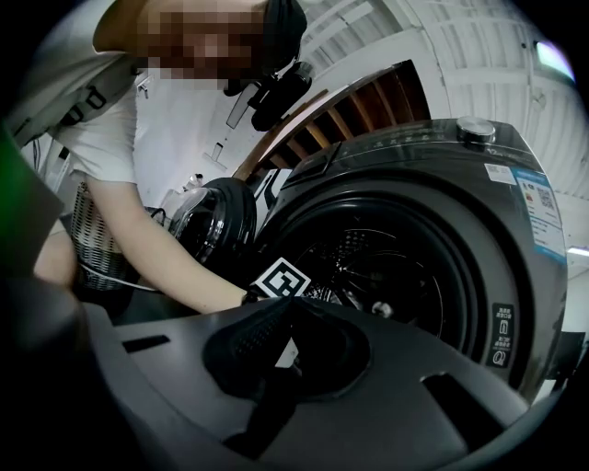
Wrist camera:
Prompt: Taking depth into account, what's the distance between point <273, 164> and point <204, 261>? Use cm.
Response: About 156.4 centimetres

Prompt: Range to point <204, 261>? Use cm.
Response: About 35.0 centimetres

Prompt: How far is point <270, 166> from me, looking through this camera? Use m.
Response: About 1.677 metres

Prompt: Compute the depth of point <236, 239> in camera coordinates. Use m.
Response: About 0.355 metres

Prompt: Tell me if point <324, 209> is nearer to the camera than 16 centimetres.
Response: No

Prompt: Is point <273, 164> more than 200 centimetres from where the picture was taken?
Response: No

